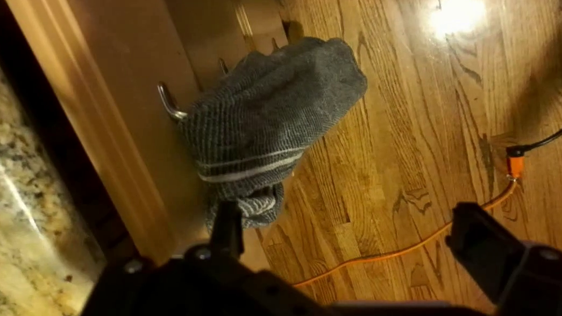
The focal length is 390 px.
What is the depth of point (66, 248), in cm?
19.2
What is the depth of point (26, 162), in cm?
18.2
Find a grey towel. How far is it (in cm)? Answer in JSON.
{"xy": [289, 91], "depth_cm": 38.4}
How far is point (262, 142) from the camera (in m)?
0.307
